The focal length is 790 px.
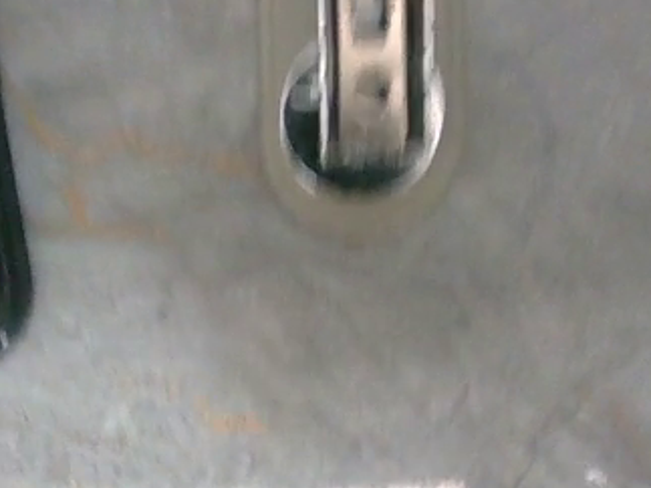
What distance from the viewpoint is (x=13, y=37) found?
0.484ft

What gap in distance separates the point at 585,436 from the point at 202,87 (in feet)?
0.329

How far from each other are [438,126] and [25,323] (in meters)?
0.088

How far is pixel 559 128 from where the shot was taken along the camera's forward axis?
14.9 centimetres

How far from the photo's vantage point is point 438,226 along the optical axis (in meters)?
0.151

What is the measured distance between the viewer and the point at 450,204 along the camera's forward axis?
0.150m

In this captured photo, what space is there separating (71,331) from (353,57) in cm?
7.9

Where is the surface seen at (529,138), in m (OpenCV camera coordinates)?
(0.037, -0.019, 0.149)

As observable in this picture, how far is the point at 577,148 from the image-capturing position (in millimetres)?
149

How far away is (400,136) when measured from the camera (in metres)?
0.118

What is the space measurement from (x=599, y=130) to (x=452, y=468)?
0.070 m

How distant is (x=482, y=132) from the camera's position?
0.149 m

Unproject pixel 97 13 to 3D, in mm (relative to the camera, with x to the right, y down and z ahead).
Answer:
(-42, -42, 147)

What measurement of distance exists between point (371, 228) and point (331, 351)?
0.025 m

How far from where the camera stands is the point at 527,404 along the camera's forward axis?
15.5cm

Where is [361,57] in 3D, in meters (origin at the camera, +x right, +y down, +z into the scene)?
(0.005, -0.026, 0.117)

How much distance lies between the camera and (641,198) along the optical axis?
0.492ft

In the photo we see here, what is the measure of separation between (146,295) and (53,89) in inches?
1.66
